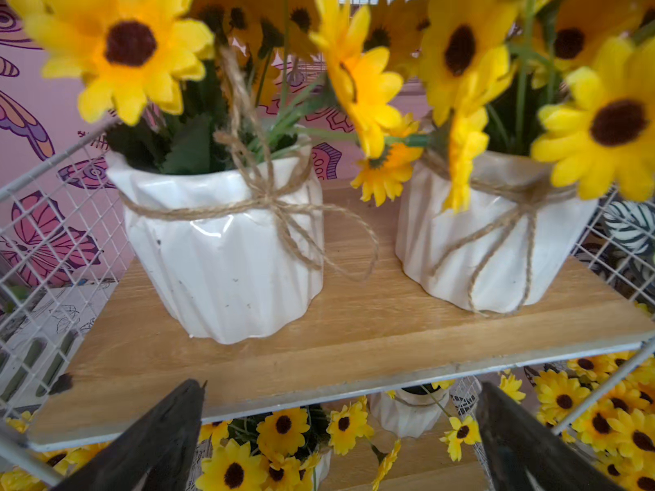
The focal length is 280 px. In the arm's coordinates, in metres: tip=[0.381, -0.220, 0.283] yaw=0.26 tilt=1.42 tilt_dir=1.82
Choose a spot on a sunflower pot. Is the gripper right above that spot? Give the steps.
Sunflower pot: pixel (234, 287)
Spot straight below the gripper: (338, 425)
Error right in the picture ~ -0.043 m
Error up in the picture ~ 0.031 m
Picture right, in the arm's axes = (cos(yaw), sin(yaw)) = (cos(0.26), sin(0.26)) = (0.966, 0.257)
Picture up, in the arm's axes = (-sin(yaw), cos(yaw)) = (-0.257, 0.966)
Move = error right * picture right + error up * picture up = -0.043 * (0.966, 0.257) + 0.031 * (-0.257, 0.966) = (-0.050, 0.019) m
Goal = tip + move = (0.381, -0.220) + (-0.050, 0.019) = (0.331, -0.201) m
Distance to move = sqrt((-0.050)**2 + 0.019**2) = 0.053 m
Lined up (within 0.02 m)? 0.053 >= 0.02, so no
